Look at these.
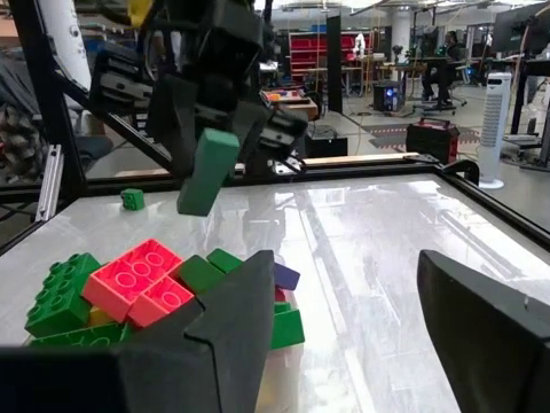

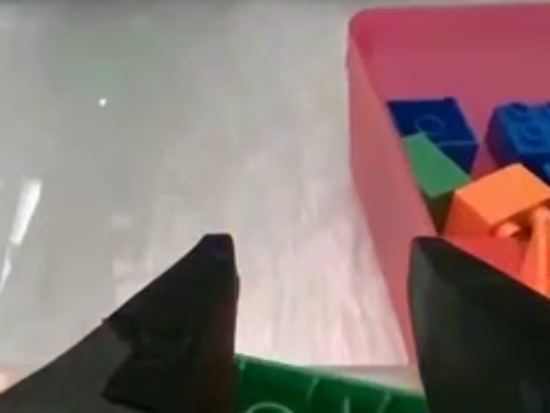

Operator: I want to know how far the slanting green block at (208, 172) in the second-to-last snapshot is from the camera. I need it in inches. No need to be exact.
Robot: 11
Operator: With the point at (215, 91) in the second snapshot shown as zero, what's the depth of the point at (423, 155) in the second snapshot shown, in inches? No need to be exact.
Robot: -3
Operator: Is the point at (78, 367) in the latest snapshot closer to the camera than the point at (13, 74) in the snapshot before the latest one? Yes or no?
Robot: yes
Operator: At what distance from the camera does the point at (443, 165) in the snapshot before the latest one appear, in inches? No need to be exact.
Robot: 30
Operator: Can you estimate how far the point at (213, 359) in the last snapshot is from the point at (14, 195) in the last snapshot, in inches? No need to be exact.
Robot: 9
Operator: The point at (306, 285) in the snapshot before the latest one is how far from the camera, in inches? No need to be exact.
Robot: 16
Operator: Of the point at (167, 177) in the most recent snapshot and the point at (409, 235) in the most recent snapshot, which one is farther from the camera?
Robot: point at (167, 177) in the most recent snapshot
